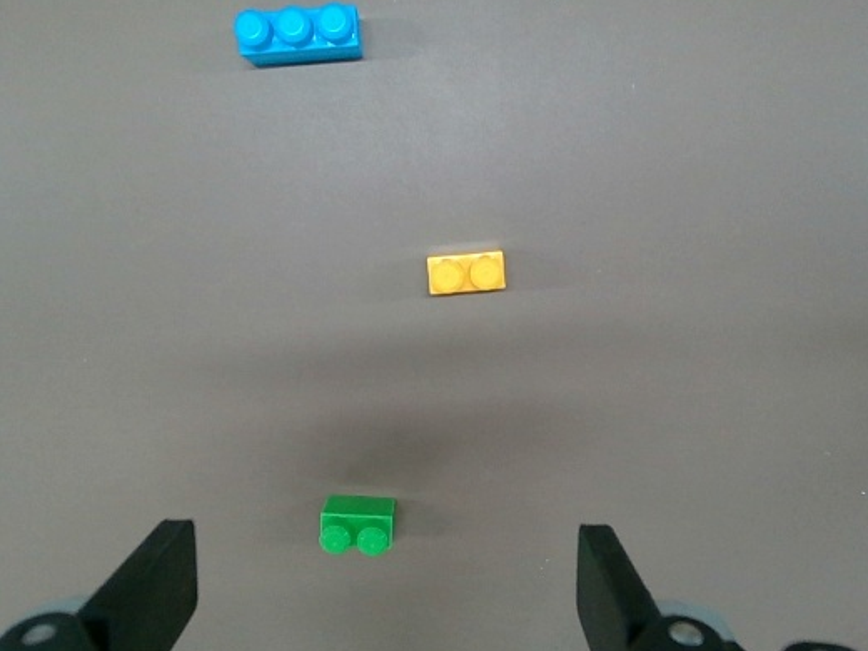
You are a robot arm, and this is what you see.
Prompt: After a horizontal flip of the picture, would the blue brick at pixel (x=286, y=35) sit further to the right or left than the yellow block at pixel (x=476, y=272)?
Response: right

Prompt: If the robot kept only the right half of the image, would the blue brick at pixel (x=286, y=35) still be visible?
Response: no

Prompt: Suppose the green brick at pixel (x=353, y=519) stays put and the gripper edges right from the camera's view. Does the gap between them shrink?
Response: no

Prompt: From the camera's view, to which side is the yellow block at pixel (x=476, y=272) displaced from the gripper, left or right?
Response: right

